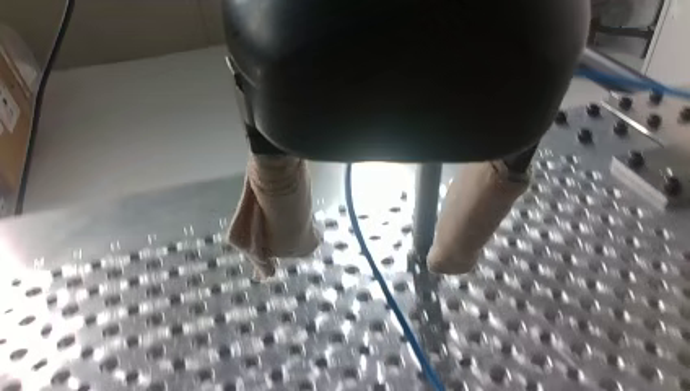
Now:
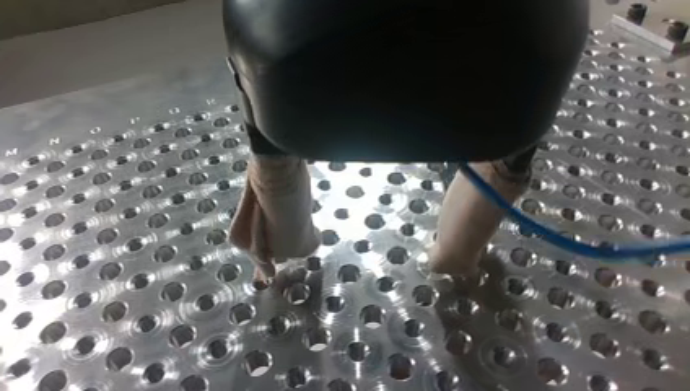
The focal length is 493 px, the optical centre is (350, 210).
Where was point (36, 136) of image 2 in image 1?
[63, 245]
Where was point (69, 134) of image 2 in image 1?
[91, 247]
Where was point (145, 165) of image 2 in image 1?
[153, 289]
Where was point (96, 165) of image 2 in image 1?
[111, 284]
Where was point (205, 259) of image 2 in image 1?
out of view
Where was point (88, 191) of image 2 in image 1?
[100, 312]
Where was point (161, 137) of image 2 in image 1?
[172, 258]
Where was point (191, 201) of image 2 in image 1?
[187, 334]
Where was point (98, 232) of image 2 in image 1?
[101, 360]
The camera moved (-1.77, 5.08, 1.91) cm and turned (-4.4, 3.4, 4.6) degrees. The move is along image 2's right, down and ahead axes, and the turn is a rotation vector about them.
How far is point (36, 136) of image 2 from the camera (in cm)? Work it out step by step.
In image 1: (63, 245)
Lens distortion: small
Corrected for the turn = (63, 245) rotated by (4.4, -3.4, -4.6) degrees = (26, 233)
Shift in y = 233 − 136 = 97 px
Pixels from centre = 233 − 210 = 23 px
Depth = (focal length × move down − pixels from centre × move ahead) ÷ shift = (493 × 5.08 − 23 × 1.91) ÷ 97 = (2504.44 − 43.93) ÷ 97 = 2460.51 ÷ 97 = 25.4 cm
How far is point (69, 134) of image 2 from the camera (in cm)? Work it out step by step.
In image 1: (91, 247)
Lens distortion: small
Corrected for the turn = (91, 247) rotated by (4.4, -3.4, -4.6) degrees = (56, 232)
Shift in y = 232 − 134 = 98 px
Pixels from centre = 232 − 210 = 22 px
Depth = (focal length × move down − pixels from centre × move ahead) ÷ shift = (493 × 5.08 − 22 × 1.91) ÷ 98 = (2504.44 − 42.02) ÷ 98 = 2462.42 ÷ 98 = 25.1 cm
